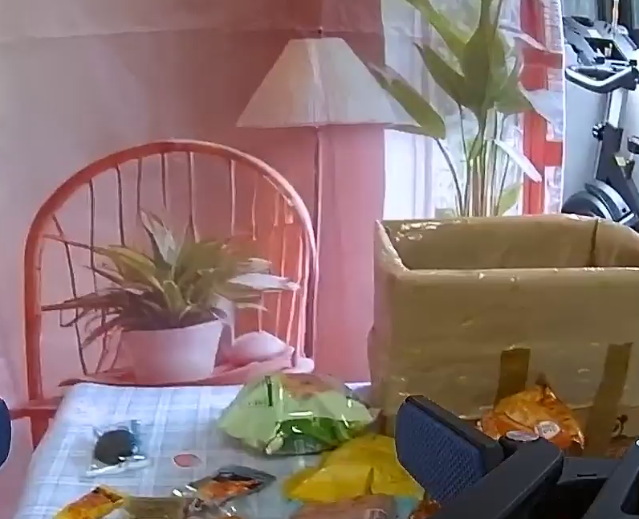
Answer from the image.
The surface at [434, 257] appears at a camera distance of 70 cm.
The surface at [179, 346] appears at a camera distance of 80 cm.
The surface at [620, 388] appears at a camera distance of 53 cm.
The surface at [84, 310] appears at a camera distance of 73 cm.
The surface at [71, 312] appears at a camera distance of 73 cm.
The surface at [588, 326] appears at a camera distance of 51 cm.
